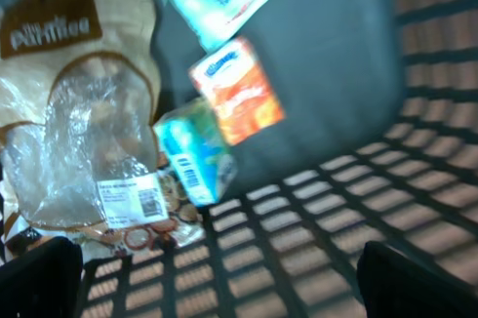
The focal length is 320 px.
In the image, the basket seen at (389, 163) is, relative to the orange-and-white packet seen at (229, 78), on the right.
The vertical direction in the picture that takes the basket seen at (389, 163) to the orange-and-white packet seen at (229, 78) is up.
